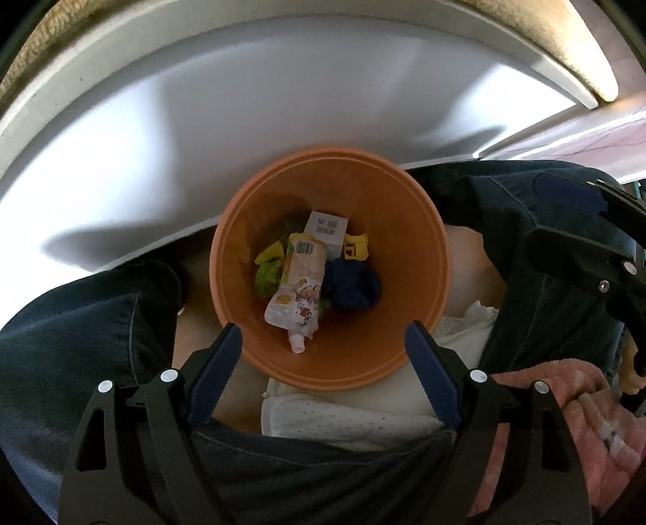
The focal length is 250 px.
How far does the bin at pixel (419, 282) lie from the point of view of this shot?
Options: 0.286 m | 0.507 m
=> 0.286 m
Which is farther away in this picture, the spot at pixel (198, 255) or the spot at pixel (296, 122)?
Options: the spot at pixel (198, 255) | the spot at pixel (296, 122)
=> the spot at pixel (198, 255)
The spot at pixel (181, 150) and the spot at pixel (280, 71): which is further from the camera?
Options: the spot at pixel (280, 71) | the spot at pixel (181, 150)
=> the spot at pixel (181, 150)
Estimate the distance that separates the bin at pixel (419, 282) and the spot at pixel (430, 424).
Options: 0.047 m | 0.088 m | 0.312 m | 0.166 m
=> 0.166 m
At what distance from the camera does the spot at pixel (275, 82) appear?
Options: 0.251 m | 0.127 m | 0.064 m | 0.498 m
=> 0.127 m
Say whether the spot at pixel (377, 157) is located less than 0.35 m from the camera that shot this.
Options: No | Yes
=> Yes
Give an estimate of the distance between the spot at pixel (275, 82) and the spot at pixel (377, 157).
Options: 0.137 m | 0.083 m
=> 0.137 m
0.1 m: is the spot at pixel (430, 424) farther than that from the camera?
Options: Yes | No
=> Yes
